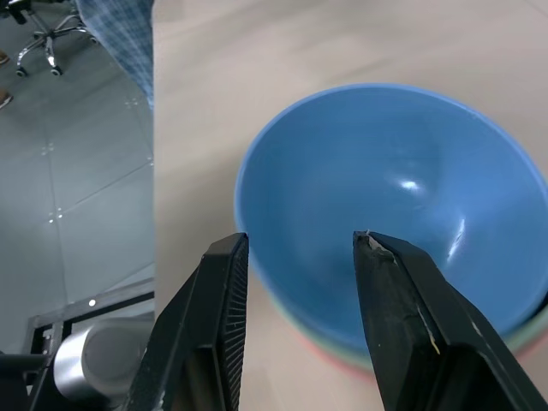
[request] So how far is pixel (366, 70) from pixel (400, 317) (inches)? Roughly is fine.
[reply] 12 inches.
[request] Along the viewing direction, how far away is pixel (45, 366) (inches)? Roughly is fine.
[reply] 13 inches.
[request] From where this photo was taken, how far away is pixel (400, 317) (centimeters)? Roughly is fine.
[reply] 6 centimeters.
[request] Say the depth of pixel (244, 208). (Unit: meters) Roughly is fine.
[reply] 0.15 meters.
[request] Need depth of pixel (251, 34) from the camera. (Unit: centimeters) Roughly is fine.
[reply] 39 centimeters.
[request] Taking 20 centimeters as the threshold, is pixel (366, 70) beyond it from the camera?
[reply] Yes.
